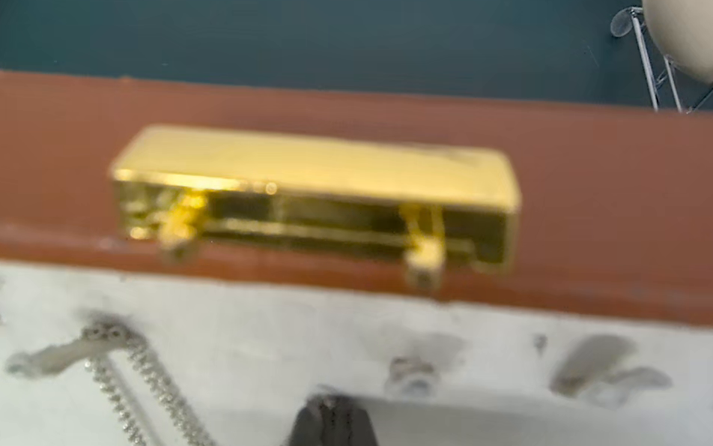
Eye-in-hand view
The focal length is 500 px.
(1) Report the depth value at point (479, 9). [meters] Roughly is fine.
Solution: Somewhere near 0.40 meters.
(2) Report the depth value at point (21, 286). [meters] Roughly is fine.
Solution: Somewhere near 0.08 meters.
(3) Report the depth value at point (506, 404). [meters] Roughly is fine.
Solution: Somewhere near 0.09 meters.
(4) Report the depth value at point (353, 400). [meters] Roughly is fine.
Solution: Somewhere near 0.09 meters.
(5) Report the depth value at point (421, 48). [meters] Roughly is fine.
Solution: Somewhere near 0.38 meters.
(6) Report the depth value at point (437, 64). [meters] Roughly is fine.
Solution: Somewhere near 0.37 meters.
